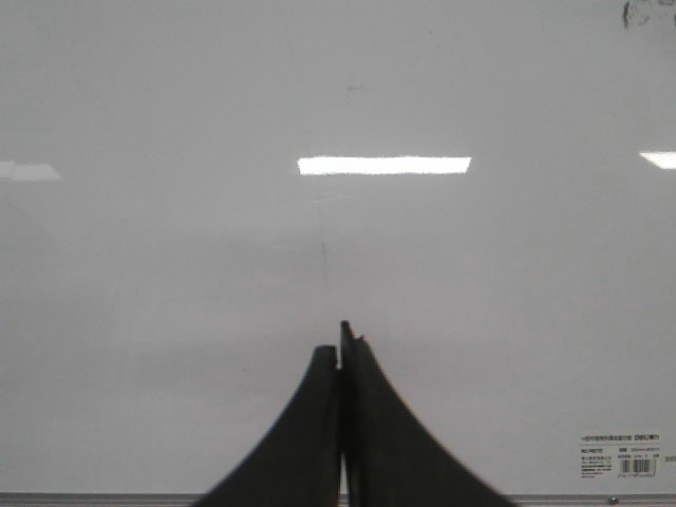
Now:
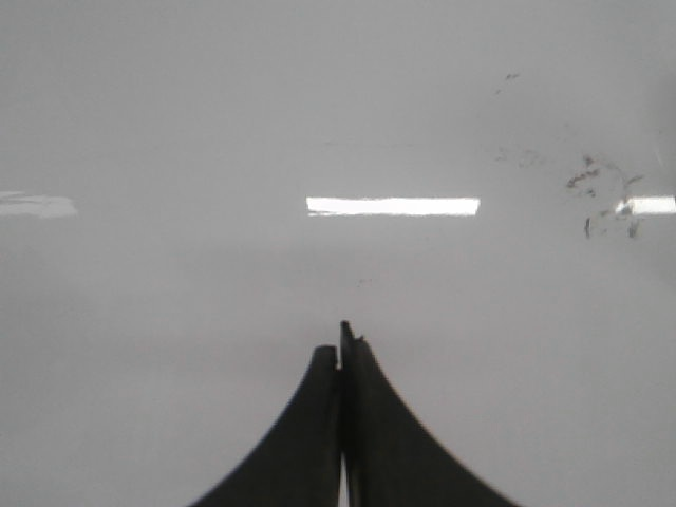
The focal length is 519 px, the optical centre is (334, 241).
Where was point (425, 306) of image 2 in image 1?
[428, 119]
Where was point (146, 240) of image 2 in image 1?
[84, 42]
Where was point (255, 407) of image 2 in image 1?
[225, 247]
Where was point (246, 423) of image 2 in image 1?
[216, 266]
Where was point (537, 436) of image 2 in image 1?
[561, 273]
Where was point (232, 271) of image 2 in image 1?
[193, 80]
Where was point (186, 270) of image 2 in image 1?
[135, 80]
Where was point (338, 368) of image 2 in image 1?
on the gripper
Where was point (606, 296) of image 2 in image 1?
[647, 100]
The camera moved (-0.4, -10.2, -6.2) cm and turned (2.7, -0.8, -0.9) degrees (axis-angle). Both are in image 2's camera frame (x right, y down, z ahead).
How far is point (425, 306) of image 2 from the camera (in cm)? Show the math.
In image 1: (428, 119)
Lens distortion: small
Without the rotation = (428, 119) rotated by (-2.7, 0.8, 0.9) degrees = (436, 146)
Parallax in y = 146 - 306 = -160 px
Pixels from centre = 146 - 241 = -95 px
Depth = (focal length * move down - pixels from centre * move ahead) / parallax = (519 * (-10.2) - (-95) * (-6.2)) / (-160) = (-5293.8 - 589) / (-160) = -5882.8 / (-160) = 36.8 cm
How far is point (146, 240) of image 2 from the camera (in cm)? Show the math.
In image 1: (84, 42)
Lens distortion: small
Without the rotation = (84, 42) rotated by (-2.7, 0.8, 0.9) degrees = (100, 67)
Parallax in y = 67 - 240 = -173 px
Pixels from centre = 67 - 241 = -174 px
Depth = (focal length * move down - pixels from centre * move ahead) / parallax = (519 * (-10.2) - (-174) * (-6.2)) / (-173) = (-5293.8 - 1078.8) / (-173) = -6372.6 / (-173) = 36.8 cm
